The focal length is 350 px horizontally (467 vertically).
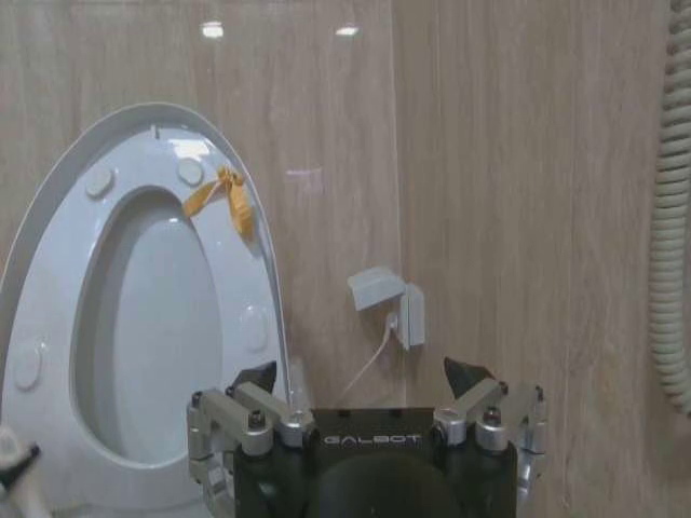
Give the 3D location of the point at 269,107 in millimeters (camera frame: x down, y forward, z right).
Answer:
(-271, 797, -180)

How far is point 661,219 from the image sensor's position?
26.8 centimetres

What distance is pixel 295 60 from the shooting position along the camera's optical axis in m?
0.795

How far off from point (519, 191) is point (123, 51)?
822 millimetres

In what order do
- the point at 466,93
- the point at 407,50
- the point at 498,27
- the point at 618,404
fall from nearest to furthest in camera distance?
the point at 618,404 → the point at 498,27 → the point at 466,93 → the point at 407,50

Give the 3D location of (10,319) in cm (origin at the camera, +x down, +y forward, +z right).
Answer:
(5.8, 50.0, -48.5)

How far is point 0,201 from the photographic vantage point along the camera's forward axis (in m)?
0.733

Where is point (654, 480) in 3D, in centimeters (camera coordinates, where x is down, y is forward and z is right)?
(13.0, 28.1, 24.7)

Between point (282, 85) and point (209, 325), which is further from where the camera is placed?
point (282, 85)

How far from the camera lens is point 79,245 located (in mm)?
507

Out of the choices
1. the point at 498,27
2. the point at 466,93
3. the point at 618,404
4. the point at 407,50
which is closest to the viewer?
the point at 618,404

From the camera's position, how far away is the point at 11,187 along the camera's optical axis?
73.7 cm

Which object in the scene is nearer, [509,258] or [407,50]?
[509,258]

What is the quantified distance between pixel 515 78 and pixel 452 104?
0.144 meters

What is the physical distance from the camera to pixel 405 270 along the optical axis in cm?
80.8

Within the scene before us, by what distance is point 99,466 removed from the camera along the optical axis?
0.477 m

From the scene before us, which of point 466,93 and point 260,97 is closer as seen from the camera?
point 466,93

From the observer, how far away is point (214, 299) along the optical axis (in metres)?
0.567

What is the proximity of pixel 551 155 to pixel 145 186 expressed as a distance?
1.798ft

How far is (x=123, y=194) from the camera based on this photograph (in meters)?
0.523

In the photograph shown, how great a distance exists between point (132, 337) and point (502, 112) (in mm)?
590

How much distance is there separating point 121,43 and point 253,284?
57.8 centimetres

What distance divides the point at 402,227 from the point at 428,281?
0.161 m
